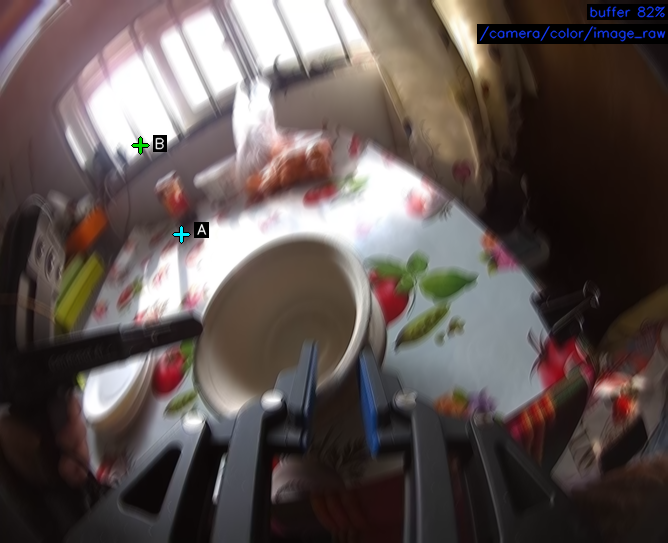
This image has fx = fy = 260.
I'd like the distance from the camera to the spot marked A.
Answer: ~55.3 centimetres
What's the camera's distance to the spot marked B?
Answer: ~57.3 centimetres
